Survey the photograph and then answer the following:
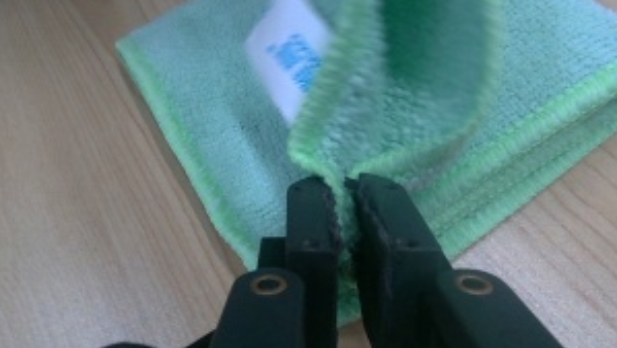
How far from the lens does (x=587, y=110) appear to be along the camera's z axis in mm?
102

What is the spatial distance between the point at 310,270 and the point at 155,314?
7.0cm

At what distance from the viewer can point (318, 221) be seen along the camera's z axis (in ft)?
0.27

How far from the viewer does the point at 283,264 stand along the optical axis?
80mm

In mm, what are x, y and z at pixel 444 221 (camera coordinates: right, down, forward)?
(31, 11, 102)

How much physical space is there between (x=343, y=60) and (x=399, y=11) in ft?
0.06

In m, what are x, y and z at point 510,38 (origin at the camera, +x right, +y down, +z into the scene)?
(0.054, -0.036, 0.120)

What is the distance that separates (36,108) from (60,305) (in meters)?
0.08

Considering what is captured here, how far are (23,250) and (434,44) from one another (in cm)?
13.5

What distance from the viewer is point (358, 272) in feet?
0.29

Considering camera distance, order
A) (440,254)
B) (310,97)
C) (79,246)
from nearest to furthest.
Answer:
(440,254) < (310,97) < (79,246)

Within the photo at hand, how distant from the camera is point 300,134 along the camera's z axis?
0.10m

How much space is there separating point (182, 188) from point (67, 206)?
1.55 inches

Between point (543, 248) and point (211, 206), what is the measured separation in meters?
0.09

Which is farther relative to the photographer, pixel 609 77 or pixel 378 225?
pixel 609 77

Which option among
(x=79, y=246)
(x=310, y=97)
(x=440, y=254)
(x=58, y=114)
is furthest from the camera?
(x=58, y=114)

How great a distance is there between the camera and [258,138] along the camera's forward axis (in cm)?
13.2

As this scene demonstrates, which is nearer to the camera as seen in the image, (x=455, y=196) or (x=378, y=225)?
(x=378, y=225)

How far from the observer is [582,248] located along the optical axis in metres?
0.12

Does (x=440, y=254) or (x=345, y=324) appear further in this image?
(x=345, y=324)

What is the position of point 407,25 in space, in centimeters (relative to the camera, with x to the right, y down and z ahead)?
(2.2, -3.3, 10.1)

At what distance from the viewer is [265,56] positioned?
112mm

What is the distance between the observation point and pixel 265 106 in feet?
0.46
